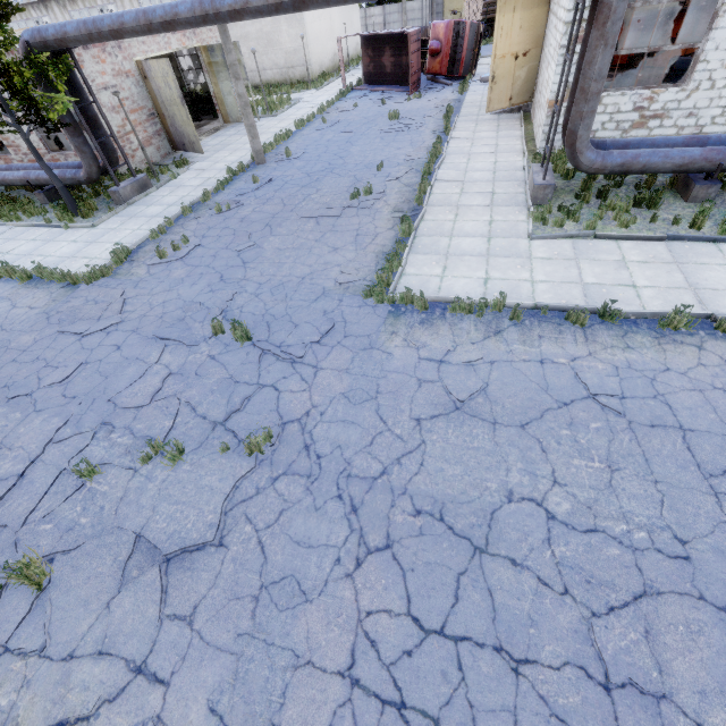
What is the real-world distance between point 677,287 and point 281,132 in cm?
2090

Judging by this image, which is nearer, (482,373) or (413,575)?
(413,575)

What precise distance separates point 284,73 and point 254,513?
3933 cm

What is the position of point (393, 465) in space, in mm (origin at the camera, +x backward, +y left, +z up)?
(-5379, -445, -1521)

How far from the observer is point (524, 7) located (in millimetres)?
15008

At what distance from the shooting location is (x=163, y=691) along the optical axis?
3842mm

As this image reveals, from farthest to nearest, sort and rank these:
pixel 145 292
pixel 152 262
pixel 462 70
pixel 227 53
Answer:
1. pixel 462 70
2. pixel 227 53
3. pixel 152 262
4. pixel 145 292

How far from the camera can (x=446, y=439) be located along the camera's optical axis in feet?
18.3

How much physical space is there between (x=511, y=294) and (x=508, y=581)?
572cm

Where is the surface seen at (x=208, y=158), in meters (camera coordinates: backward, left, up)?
(-18.58, 7.92, 10.48)

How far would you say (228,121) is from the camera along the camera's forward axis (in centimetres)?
2356

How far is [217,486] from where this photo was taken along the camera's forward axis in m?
5.40

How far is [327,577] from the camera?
14.5 feet

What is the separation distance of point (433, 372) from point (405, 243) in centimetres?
443

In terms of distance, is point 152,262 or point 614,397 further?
point 152,262

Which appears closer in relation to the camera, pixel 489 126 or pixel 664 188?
pixel 664 188

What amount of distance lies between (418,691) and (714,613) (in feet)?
10.5

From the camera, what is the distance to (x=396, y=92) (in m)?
25.1

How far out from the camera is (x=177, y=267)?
1056cm

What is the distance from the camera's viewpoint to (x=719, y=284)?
24.3 feet

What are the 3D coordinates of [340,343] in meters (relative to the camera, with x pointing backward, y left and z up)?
(-7.43, 0.45, 0.41)

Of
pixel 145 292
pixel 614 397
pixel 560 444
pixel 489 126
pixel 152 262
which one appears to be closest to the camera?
pixel 560 444

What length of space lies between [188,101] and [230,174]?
1504 cm
